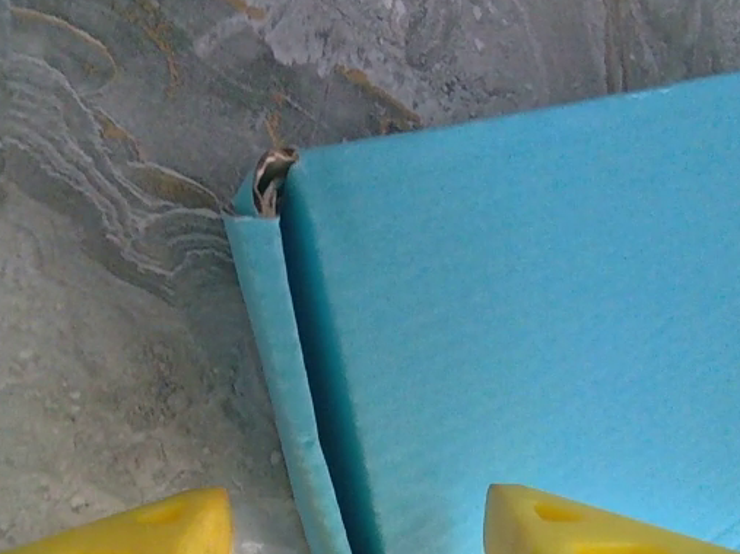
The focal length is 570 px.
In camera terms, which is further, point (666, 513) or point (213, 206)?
point (666, 513)

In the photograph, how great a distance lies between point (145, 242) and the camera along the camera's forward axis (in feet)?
0.329

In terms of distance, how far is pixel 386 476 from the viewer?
0.094 m

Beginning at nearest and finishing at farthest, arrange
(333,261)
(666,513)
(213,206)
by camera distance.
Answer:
(333,261) < (213,206) < (666,513)

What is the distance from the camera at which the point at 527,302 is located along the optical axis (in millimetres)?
108

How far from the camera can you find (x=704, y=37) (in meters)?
0.175

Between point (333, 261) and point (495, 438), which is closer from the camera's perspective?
point (333, 261)

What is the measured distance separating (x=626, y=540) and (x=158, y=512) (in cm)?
6.2

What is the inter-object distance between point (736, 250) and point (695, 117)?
0.115ft

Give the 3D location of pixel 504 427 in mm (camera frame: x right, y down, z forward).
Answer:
(25, 28, 107)

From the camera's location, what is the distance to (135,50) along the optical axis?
9.7cm

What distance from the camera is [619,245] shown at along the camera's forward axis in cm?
12.1

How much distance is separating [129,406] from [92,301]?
0.066 ft

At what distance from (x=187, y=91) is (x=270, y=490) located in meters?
0.080

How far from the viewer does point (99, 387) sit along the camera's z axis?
0.098m

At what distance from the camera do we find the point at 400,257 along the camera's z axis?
9.2 cm

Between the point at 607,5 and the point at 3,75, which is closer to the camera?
the point at 3,75

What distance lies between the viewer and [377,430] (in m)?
0.092

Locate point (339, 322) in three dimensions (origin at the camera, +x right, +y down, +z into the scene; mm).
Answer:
(-5, 7, 87)

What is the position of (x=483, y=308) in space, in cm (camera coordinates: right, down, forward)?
(2.0, 0.6, 10.2)

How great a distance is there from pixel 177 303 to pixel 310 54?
2.15 inches

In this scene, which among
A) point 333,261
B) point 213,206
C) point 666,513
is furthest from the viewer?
point 666,513

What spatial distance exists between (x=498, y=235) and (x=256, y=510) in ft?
0.241
